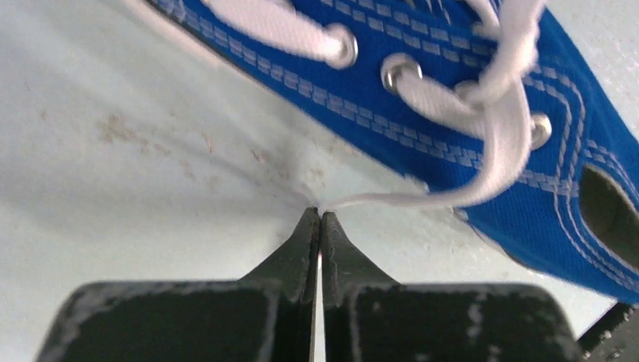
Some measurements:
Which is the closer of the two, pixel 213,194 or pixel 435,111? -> pixel 435,111
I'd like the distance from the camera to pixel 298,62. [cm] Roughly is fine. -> 9 cm
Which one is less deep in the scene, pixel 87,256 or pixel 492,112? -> pixel 492,112
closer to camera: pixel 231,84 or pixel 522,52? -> pixel 522,52
